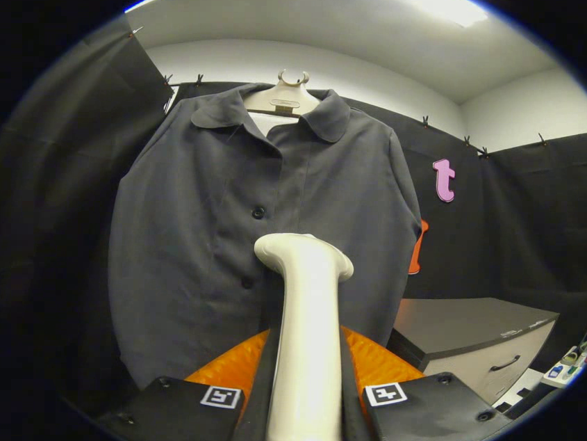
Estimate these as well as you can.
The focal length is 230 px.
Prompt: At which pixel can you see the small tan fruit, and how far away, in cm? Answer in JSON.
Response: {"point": null, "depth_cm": null}

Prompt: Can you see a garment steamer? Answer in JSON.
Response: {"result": true}

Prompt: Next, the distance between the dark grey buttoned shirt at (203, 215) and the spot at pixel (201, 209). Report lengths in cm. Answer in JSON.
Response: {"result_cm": 0.9}

